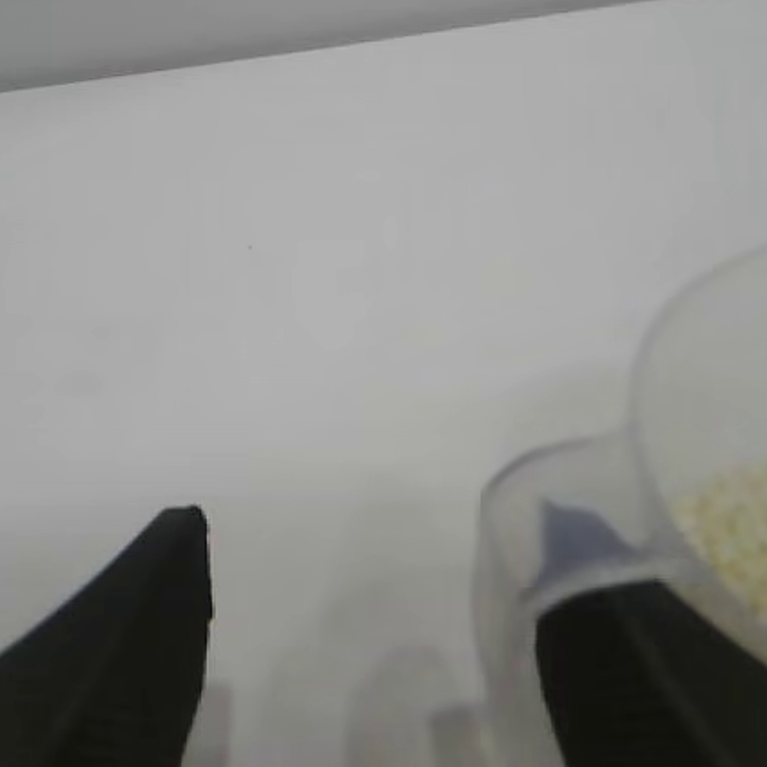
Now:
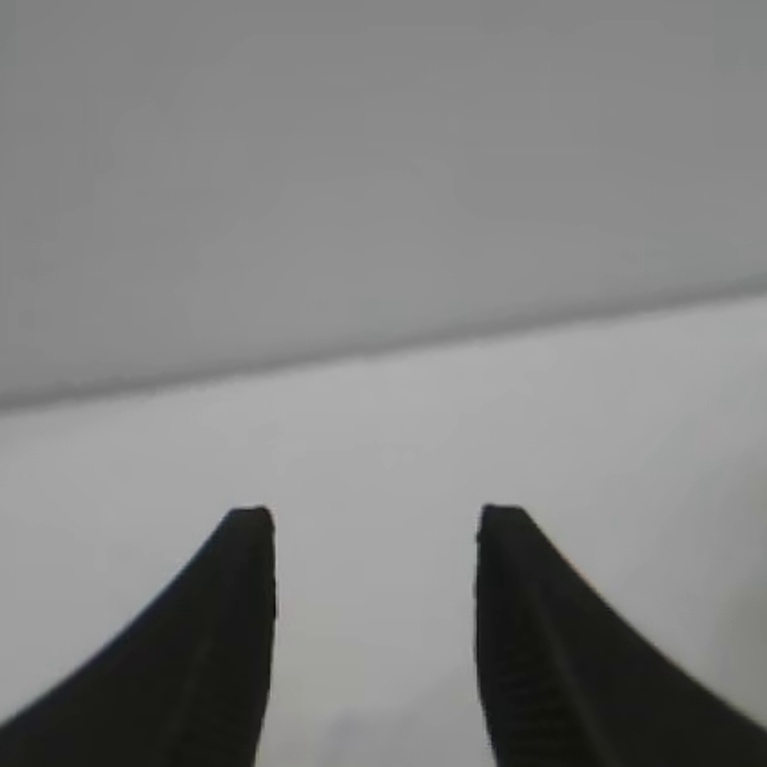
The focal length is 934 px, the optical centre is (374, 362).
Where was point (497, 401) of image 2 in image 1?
[645, 85]
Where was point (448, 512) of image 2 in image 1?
[582, 228]
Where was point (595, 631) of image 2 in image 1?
on the gripper
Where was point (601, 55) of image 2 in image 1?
out of view
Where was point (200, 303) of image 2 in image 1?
out of view
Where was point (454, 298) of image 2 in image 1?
out of view
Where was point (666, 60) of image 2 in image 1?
out of view
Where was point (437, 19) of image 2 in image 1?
out of view
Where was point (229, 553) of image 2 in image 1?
on the gripper
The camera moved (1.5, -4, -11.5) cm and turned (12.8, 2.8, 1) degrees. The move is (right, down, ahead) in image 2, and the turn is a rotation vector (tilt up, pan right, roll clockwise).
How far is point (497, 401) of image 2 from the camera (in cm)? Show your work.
Same point in image 1: (645, 85)
Lens distortion: small
With the camera's turn undone = (645, 85) rotated by (-12.8, -2.8, -1) degrees = (584, 299)
Shift in y = 299 - 401 = -102 px
Pixels from centre = 299 - 362 = -63 px
Depth = (focal length × move down - pixels from centre × move ahead) / shift = (934 × (-4) - (-63) × (-11.5)) / (-102) = (-3736 - 724.5) / (-102) = -4460.5 / (-102) = 43.7 cm
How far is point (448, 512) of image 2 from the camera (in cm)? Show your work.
Same point in image 1: (582, 228)
Lens distortion: small
With the camera's turn undone = (582, 228) rotated by (-12.8, -2.8, -1) degrees = (533, 435)
Shift in x = 533 - 448 = 85 px
Pixels from centre = 533 - 374 = 159 px
Depth = (focal length × move right - pixels from centre × move ahead) / shift = (934 × 1.5 - 159 × (-11.5)) / 85 = (1401 - (-1828.5)) / 85 = 3229.5 / 85 = 38.0 cm
